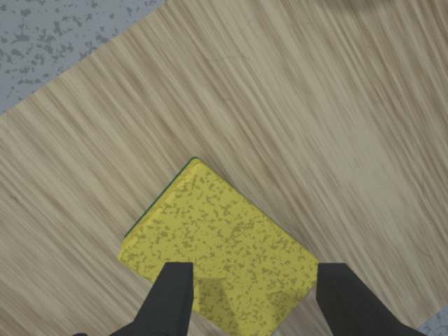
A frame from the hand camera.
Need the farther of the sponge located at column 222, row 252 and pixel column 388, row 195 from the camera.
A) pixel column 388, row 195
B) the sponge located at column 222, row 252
A
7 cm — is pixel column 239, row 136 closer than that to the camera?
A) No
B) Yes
A
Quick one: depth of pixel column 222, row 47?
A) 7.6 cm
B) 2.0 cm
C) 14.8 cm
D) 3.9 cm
C
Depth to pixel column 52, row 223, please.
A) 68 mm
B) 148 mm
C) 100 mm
B
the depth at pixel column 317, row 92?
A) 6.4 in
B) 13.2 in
A
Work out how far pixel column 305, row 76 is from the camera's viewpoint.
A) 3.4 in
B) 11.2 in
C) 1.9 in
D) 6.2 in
D
